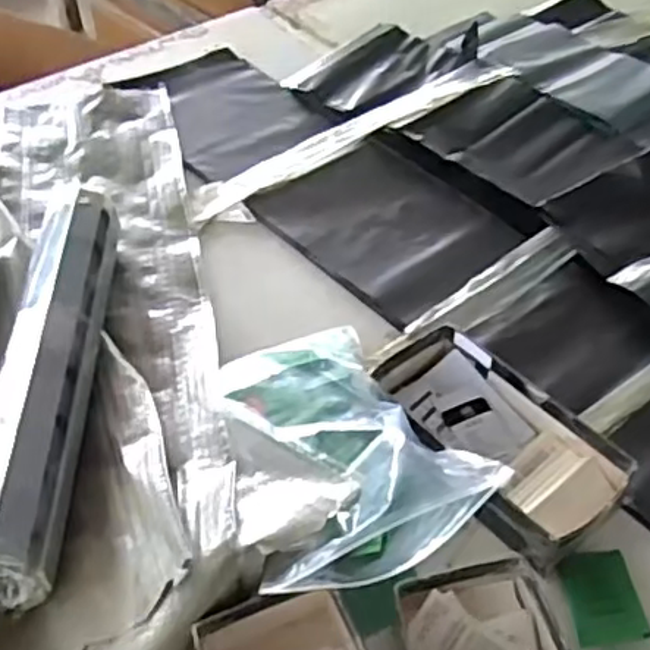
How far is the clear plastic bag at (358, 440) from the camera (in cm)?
69.6
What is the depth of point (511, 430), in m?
0.71
